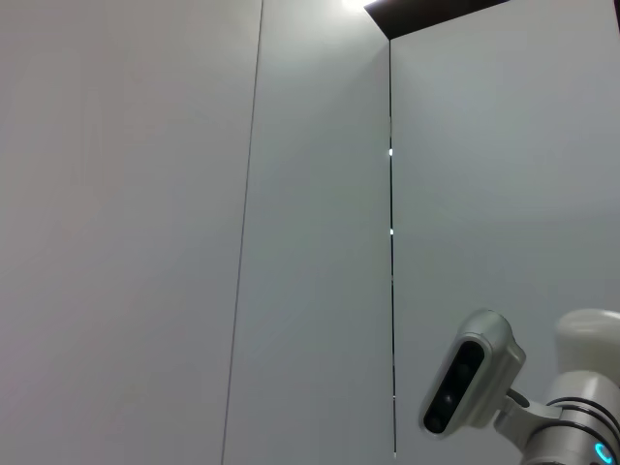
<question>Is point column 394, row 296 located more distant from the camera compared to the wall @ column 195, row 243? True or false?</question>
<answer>True</answer>
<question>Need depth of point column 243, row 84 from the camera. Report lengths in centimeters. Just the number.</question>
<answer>74</answer>
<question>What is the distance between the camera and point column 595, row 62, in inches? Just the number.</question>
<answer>37</answer>
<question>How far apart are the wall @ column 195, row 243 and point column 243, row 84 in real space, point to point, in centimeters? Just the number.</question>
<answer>24</answer>
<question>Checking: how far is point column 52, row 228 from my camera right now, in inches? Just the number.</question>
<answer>19</answer>
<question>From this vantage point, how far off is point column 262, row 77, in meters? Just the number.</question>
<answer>0.78</answer>
